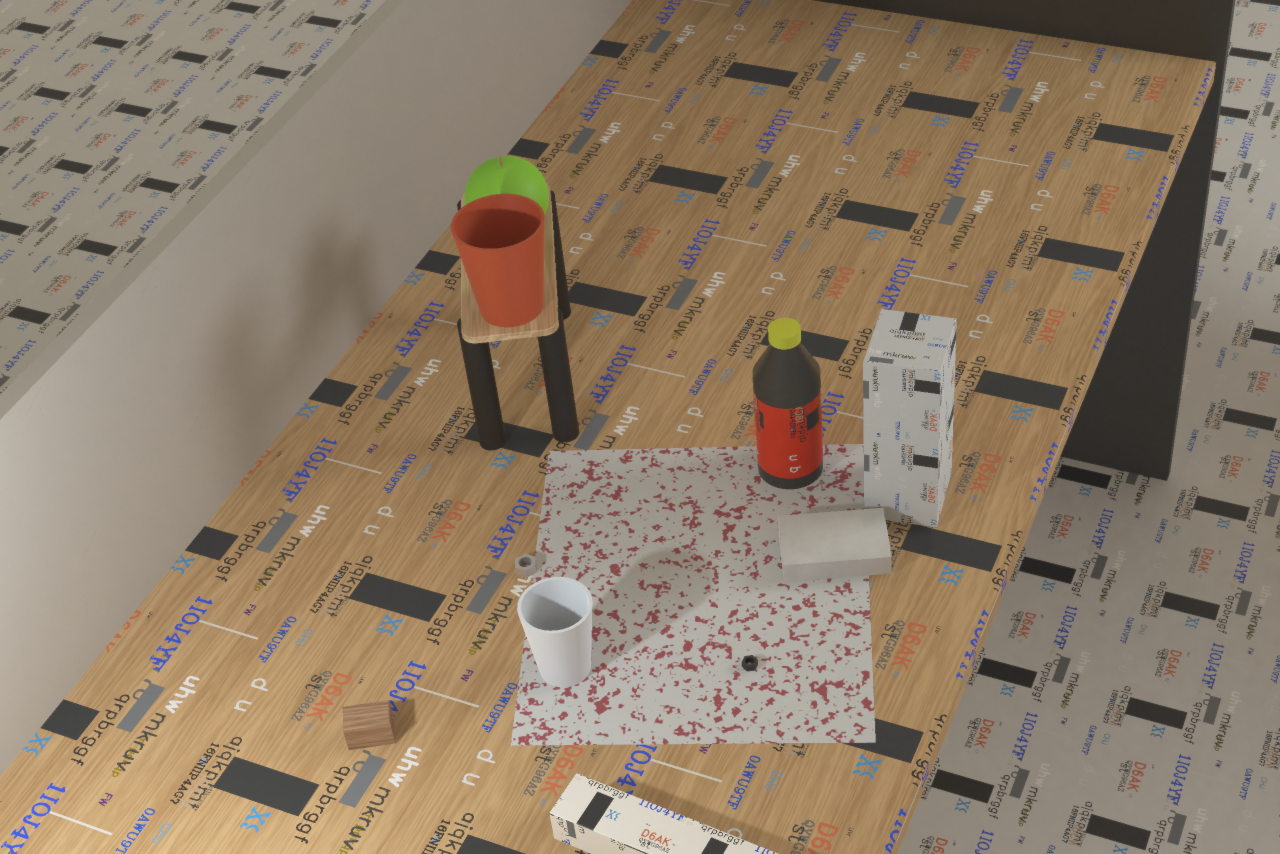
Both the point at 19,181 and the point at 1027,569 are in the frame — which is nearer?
the point at 1027,569

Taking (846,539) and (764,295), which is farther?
(764,295)

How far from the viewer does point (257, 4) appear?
13.418 ft

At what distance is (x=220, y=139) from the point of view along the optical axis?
3725mm

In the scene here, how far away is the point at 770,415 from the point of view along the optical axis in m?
1.836

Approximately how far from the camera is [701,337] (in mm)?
2075

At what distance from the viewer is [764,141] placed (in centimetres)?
233.0

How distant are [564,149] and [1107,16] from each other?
0.686 m

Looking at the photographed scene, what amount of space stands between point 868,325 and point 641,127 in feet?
1.533

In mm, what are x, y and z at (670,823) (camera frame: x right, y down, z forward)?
(25, 320, 1575)

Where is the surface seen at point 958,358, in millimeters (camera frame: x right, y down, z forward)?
(329, -71, 2015)

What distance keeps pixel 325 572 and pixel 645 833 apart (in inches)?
18.29

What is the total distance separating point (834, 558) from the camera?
1.791 meters

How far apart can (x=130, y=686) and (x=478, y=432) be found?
1.385 feet

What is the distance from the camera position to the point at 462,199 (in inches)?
79.73

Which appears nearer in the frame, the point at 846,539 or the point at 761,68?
the point at 846,539

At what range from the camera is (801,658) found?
1738mm
